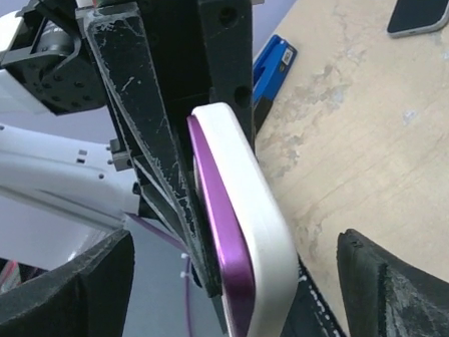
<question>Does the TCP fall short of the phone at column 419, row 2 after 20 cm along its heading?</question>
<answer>Yes.</answer>
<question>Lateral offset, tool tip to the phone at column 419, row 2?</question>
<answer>Right by 19.0 cm.</answer>
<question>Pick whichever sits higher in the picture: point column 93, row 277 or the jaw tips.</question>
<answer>The jaw tips.</answer>
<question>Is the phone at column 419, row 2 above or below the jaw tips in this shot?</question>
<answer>Above.</answer>
